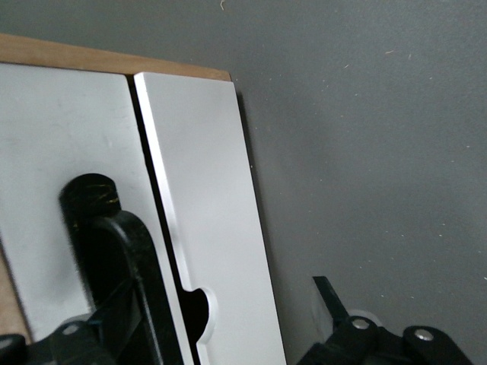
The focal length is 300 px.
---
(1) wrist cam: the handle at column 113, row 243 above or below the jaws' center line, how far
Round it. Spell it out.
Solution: Up four centimetres
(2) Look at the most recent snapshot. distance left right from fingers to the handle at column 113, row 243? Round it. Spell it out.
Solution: Left five centimetres
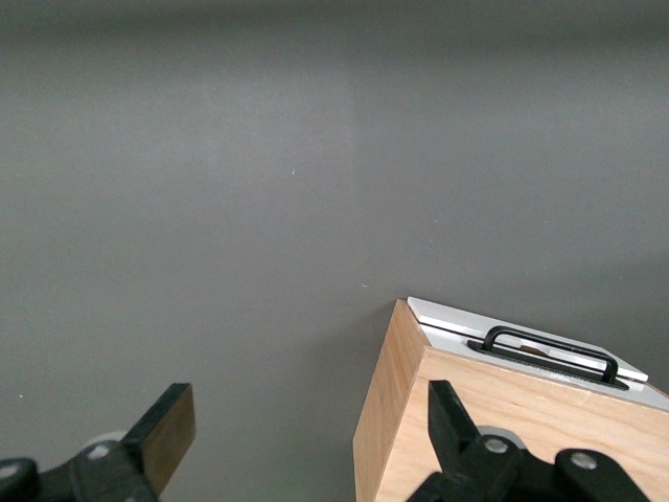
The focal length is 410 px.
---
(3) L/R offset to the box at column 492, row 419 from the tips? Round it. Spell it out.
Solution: Right eighteen centimetres
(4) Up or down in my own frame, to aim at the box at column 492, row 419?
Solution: Down
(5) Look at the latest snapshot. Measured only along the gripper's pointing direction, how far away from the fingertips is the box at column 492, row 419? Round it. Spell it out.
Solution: Twenty-six centimetres
